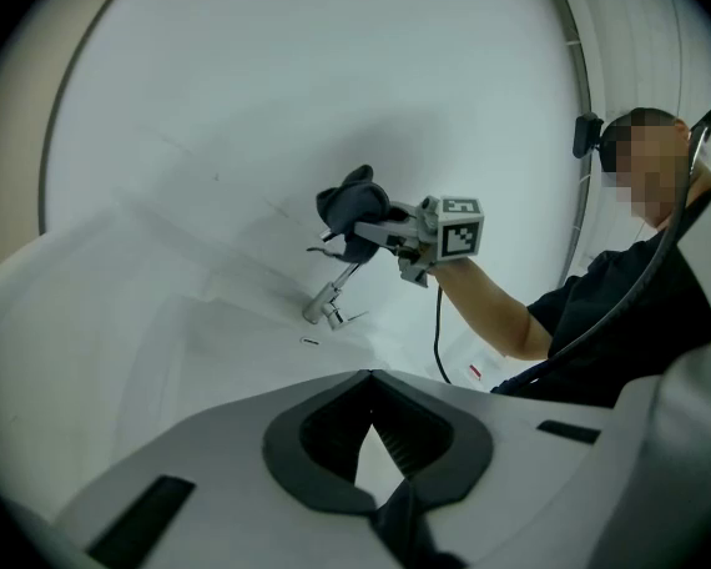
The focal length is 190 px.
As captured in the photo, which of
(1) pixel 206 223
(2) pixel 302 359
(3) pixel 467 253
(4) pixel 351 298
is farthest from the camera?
(4) pixel 351 298

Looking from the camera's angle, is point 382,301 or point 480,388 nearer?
point 382,301

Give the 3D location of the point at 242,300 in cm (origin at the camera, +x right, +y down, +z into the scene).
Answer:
(-22.2, 3.1, 34.3)

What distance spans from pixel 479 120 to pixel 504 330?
0.57 meters

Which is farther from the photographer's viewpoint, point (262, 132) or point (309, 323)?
point (309, 323)

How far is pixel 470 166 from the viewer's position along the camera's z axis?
0.44 metres

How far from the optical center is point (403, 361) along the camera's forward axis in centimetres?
68.8

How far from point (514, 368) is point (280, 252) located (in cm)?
119.4

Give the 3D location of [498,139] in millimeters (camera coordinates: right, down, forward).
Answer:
(460, -479, 418)

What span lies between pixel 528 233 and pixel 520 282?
0.52 metres

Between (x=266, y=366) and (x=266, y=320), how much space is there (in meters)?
0.12

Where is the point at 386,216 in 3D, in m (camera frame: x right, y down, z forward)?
(0.045, -0.102, 0.266)

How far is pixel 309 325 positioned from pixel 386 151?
437mm

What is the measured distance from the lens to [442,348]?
1.08m

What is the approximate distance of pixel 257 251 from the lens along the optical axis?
0.38 m

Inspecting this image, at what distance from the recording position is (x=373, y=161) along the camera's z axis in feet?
1.18

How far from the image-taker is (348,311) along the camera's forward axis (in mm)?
568

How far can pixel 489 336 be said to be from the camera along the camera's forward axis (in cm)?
31.2

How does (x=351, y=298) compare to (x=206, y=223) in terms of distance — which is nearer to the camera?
(x=206, y=223)

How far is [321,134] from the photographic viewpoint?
296mm

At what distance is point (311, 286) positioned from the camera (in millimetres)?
482

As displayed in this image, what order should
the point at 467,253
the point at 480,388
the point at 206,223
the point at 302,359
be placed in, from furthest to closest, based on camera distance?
the point at 480,388
the point at 302,359
the point at 206,223
the point at 467,253

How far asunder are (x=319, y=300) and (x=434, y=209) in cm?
30.7
